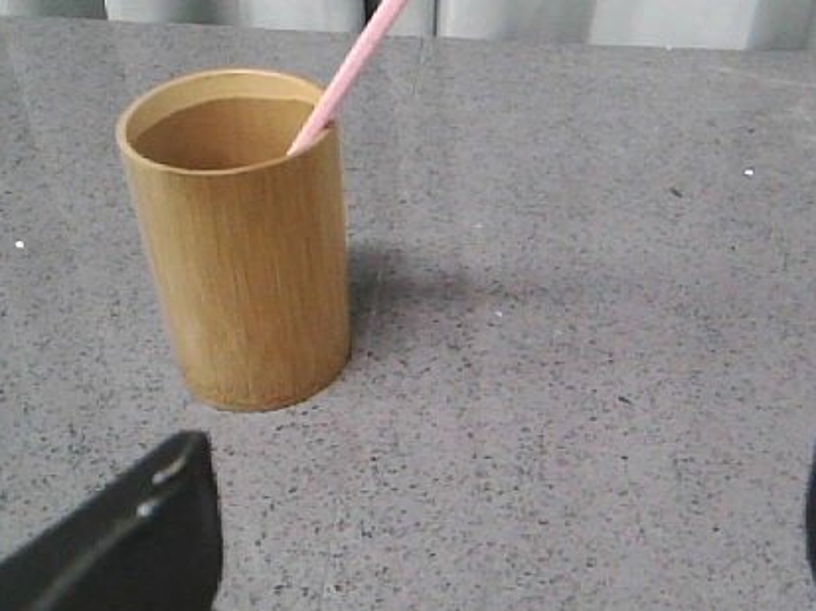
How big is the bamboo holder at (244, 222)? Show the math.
Actual size ≈ 14.5 cm
Edges: (211, 71), (294, 401)
Apparent size = sqrt((294 - 211)^2 + (401 - 71)^2) = 340 px
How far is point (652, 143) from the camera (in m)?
0.62
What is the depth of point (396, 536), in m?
0.38
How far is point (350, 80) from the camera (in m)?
0.36
